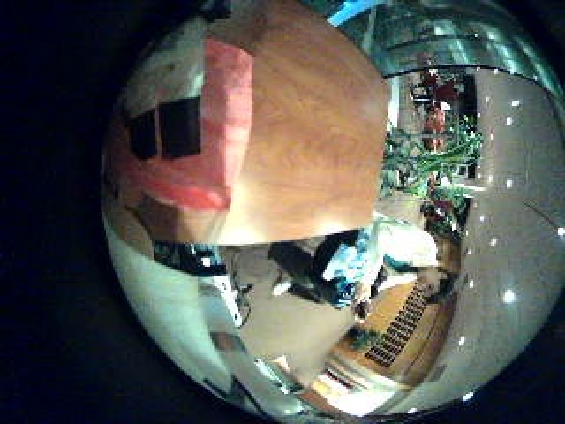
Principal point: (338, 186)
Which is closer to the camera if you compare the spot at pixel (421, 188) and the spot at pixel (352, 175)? The spot at pixel (352, 175).
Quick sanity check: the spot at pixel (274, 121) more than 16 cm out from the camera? Yes.
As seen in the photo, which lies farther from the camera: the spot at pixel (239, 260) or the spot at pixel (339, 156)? The spot at pixel (239, 260).
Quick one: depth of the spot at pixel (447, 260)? Approx. 409.3 cm.
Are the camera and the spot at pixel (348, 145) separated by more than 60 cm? No.
